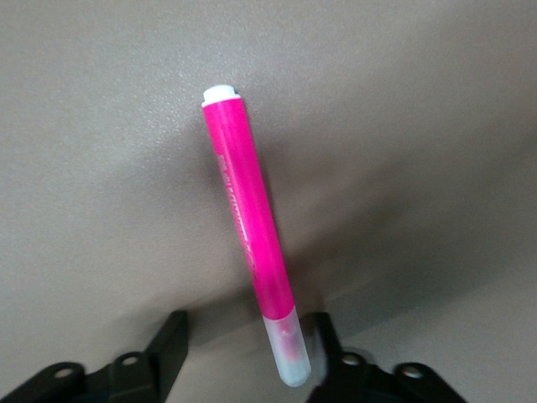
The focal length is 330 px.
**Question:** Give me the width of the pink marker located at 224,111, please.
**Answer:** 1.4 centimetres

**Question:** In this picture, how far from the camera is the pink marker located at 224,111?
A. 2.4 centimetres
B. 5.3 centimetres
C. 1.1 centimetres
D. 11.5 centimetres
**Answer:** D. 11.5 centimetres

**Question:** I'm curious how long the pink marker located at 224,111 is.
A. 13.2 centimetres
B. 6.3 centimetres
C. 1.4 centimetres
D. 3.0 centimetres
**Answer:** A. 13.2 centimetres

